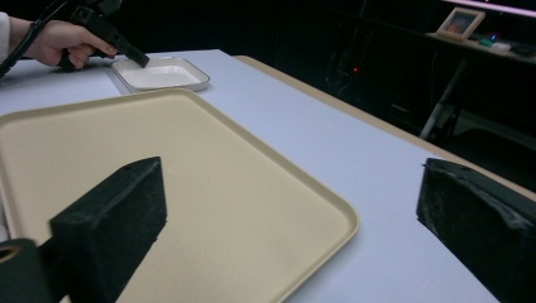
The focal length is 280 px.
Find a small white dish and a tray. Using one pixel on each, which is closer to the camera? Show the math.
Small white dish: at (168, 72), depth: about 56.6 cm
Tray: at (261, 224), depth: about 27.2 cm
Compare the depths: 27.2 < 56.6
Closer: tray
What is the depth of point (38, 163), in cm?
29.0
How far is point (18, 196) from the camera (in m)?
0.253
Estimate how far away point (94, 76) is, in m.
0.496
